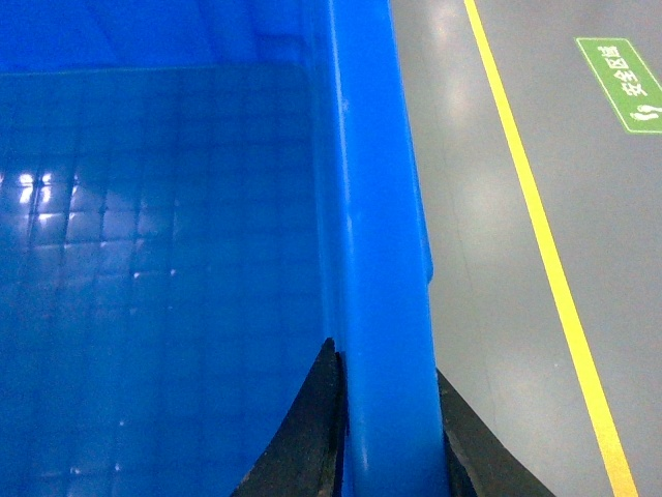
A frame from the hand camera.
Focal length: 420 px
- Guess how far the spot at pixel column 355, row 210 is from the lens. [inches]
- Depth: 3.2 in.
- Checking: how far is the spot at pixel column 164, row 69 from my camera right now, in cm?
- Estimated at 27.8 cm.
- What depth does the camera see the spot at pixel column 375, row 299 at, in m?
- 0.077 m from the camera.
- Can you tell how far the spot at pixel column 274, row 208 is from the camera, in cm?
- Roughly 25.4 cm.
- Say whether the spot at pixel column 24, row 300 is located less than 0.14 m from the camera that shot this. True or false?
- False.
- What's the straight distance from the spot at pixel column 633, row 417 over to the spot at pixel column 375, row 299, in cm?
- roughly 137.1 cm
